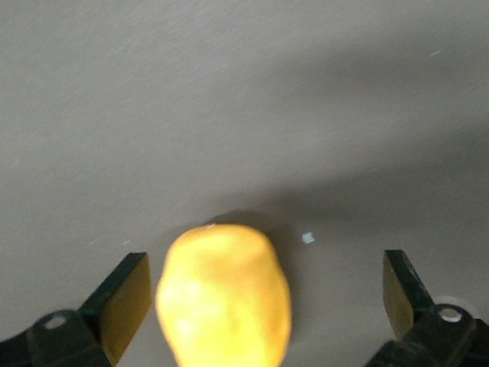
sideways + vertical offset from gripper axis to the potato at (225,298) Approximately 2.2 cm to the left and 2.1 cm down.
What's the z-distance of the potato at (225,298) from the camera? The depth is 18.8 cm.
